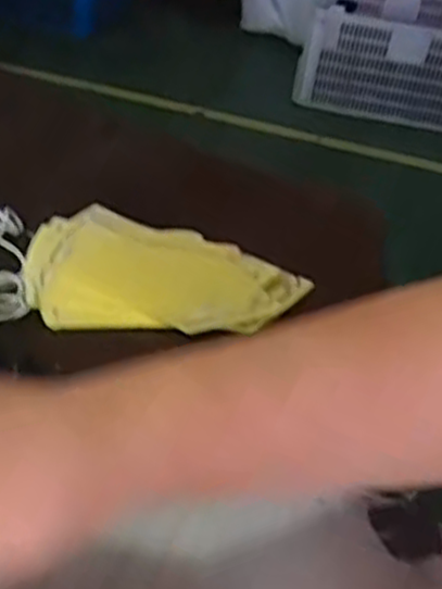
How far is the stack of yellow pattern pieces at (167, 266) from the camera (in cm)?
48.8
